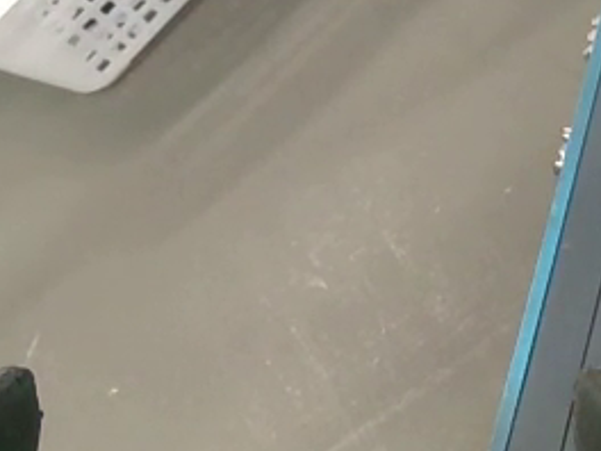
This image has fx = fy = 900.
How far is the spot at [30, 256] from me, looking through this camera? Round it.
42 centimetres.
How far away does the spot at [310, 386] sit from the point where this was shot? Round it.
34 centimetres.
what depth is the spot at [438, 253] at
Round it.
33 centimetres.
Estimate the distance that separates the spot at [30, 256] and the spot at [438, 253]. Round it.
20 centimetres.
